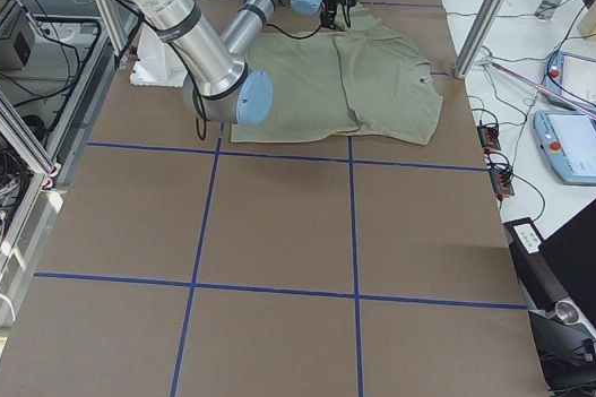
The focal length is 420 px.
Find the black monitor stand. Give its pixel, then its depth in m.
(575, 364), 0.975 m
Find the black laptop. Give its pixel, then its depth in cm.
(585, 268), 89.5 cm
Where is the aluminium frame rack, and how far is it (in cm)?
(0, 121), 174.7 cm
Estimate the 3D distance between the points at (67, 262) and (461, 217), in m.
1.039
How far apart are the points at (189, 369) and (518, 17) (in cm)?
188.4
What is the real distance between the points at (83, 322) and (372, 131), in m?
0.937
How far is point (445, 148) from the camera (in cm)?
126.7
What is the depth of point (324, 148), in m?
1.266
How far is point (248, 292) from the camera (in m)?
1.011
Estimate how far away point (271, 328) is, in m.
0.964
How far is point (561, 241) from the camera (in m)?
0.951
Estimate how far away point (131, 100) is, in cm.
137.6
